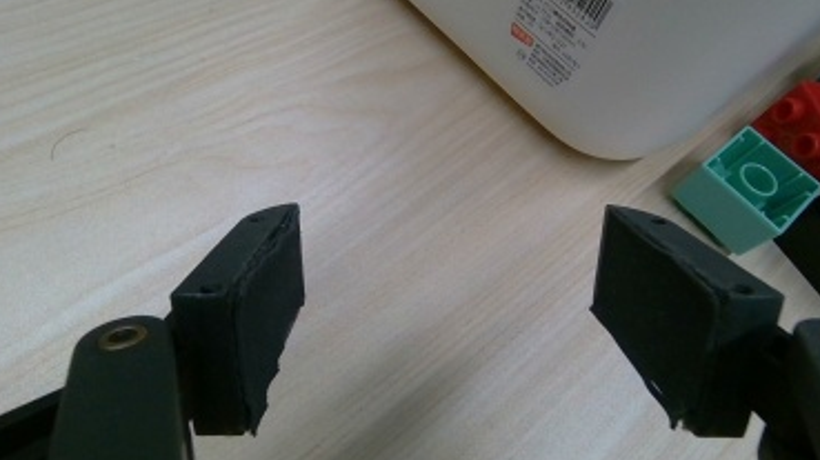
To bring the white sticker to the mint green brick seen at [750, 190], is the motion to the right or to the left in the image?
right
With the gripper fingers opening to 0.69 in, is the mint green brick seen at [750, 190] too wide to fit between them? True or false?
true
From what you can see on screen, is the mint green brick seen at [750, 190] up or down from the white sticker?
down
